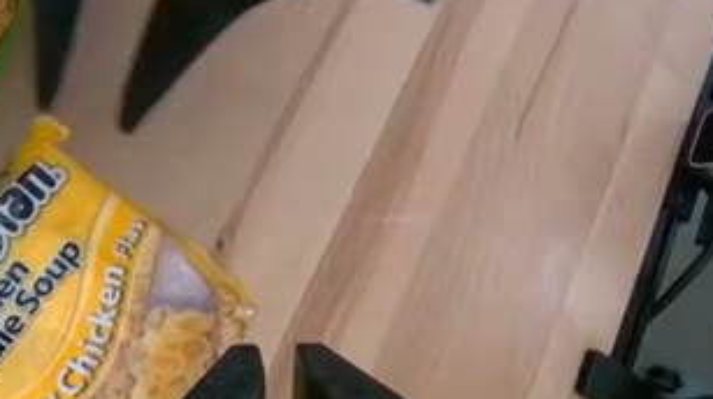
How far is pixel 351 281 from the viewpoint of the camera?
338 millimetres

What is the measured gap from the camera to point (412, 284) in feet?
1.17

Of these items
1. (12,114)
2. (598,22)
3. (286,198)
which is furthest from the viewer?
(598,22)

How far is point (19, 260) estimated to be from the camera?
0.741 feet

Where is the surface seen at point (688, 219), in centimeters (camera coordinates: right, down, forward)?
(18.8, 1.3, 47.8)

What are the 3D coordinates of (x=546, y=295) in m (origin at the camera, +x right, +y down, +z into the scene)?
(0.095, 0.050, 0.409)

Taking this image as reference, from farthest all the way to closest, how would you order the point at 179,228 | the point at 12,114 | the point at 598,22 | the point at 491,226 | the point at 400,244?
the point at 598,22 > the point at 491,226 > the point at 400,244 > the point at 179,228 > the point at 12,114

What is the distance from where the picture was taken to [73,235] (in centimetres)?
23.7

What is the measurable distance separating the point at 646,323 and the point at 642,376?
30 mm

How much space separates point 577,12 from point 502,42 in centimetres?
6.1

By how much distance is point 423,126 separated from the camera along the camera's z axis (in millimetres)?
373

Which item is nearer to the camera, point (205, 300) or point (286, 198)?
point (205, 300)

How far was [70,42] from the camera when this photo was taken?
0.22m

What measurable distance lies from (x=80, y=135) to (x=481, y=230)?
20.3 centimetres

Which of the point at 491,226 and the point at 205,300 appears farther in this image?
the point at 491,226

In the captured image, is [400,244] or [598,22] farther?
[598,22]

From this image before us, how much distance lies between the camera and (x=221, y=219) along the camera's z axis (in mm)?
303

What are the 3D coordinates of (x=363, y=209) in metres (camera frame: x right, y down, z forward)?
(0.002, 0.005, 0.346)

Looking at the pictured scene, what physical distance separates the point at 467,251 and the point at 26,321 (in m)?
0.22

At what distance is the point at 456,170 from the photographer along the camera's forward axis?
0.38 m

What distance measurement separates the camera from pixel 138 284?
9.72 inches

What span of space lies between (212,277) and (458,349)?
14.8 centimetres

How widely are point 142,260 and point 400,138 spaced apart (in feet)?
0.51
